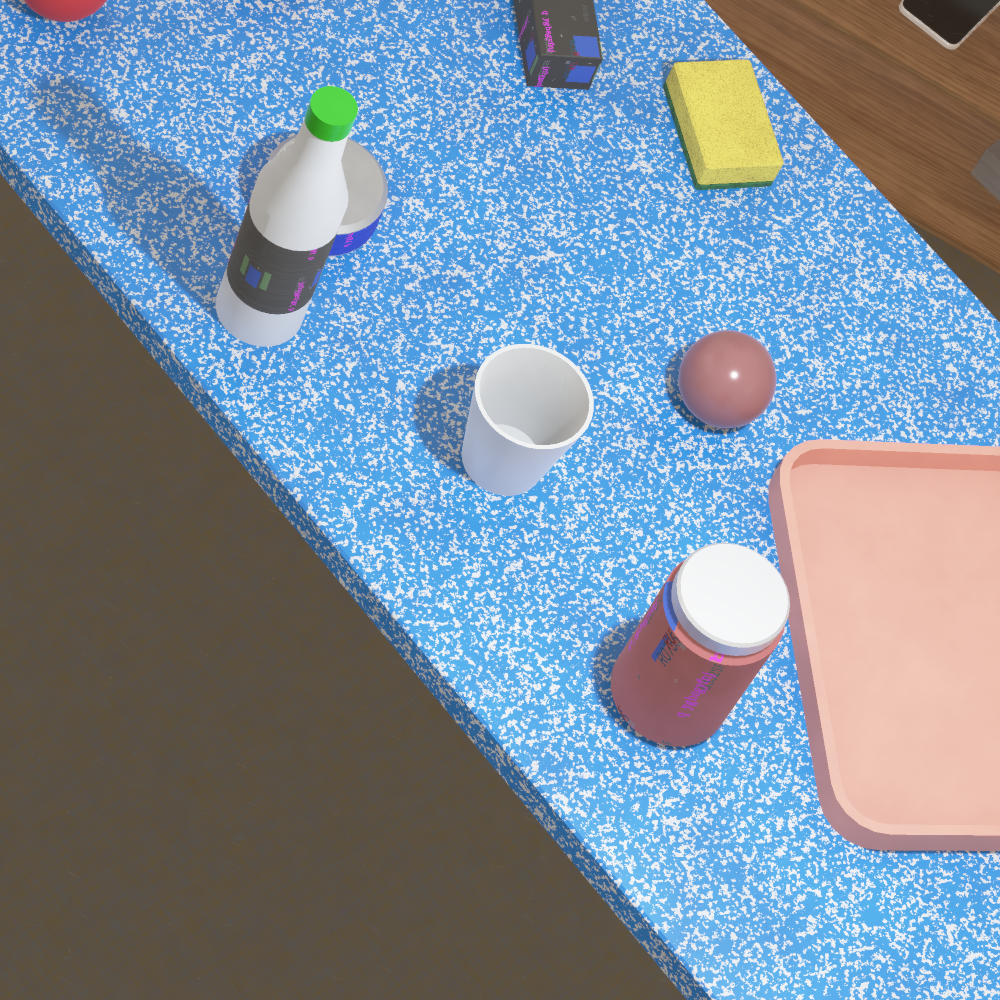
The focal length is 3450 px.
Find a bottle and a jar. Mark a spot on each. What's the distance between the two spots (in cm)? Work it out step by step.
Bottle: pixel (289, 227), depth ~ 218.4 cm
Jar: pixel (700, 644), depth ~ 212.2 cm
Difference across the image ~ 36.6 cm
Depth difference = 218.4 - 212.2 = 6.2 cm
Distance = sqrt(difference across the image**2 + depth difference**2) = sqrt(36.6**2 + 6.2**2) = 37.1 cm
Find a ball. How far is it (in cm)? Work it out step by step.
Position in the image: (727, 379)
Edge pixels: (678, 379), (776, 379)
Apparent size = 776 - 678 = 98 px
Actual size ~ 6.6 cm
Distance from the camera = focal length * actual size / apparent size = 3450 * 6.6 / 98 = 232.3 cm
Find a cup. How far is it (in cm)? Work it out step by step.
Position in the image: (523, 417)
Edge pixels: (514, 494), (544, 347)
Apparent size = sqrt((544 - 514)**2 + (494 - 347)**2) = 150 px
Actual size ~ 10.0 cm
Distance from the camera = focal length * actual size / apparent size = 3450 * 10.0 / 150 = 230.0 cm
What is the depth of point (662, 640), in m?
2.143
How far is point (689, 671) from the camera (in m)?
2.141
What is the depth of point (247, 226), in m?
2.217
